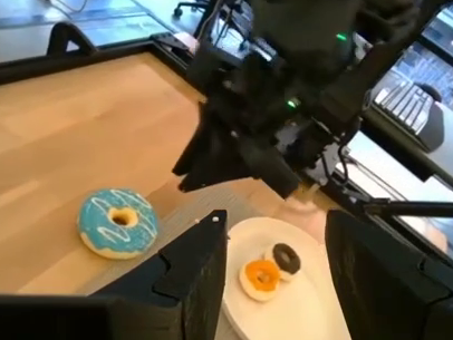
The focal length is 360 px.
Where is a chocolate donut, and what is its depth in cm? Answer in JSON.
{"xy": [281, 254], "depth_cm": 46.8}
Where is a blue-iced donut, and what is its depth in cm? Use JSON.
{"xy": [117, 225], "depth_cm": 37.6}
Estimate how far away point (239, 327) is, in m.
0.370
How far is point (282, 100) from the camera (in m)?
0.315
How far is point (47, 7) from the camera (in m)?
2.390
